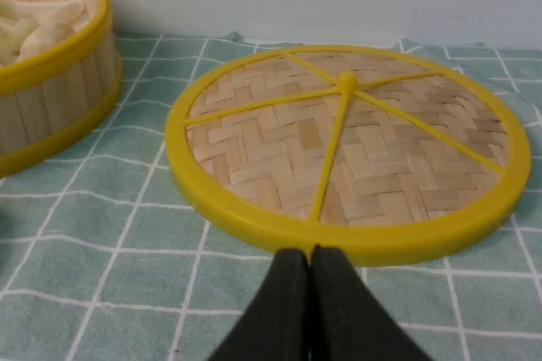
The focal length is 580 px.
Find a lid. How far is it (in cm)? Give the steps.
Pixel: (349, 155)
Edge pixels: (166, 122), (525, 183)
Span in pixels = sqrt((525 - 166)^2 + (183 - 122)^2) = 364 px
Real span ≈ 24.6 cm
Distance from the camera = focal length * real span / span in pixels = 580 * 24.6 / 364 = 39.2 cm
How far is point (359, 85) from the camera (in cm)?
42.1
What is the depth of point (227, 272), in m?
0.323
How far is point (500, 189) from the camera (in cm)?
35.8
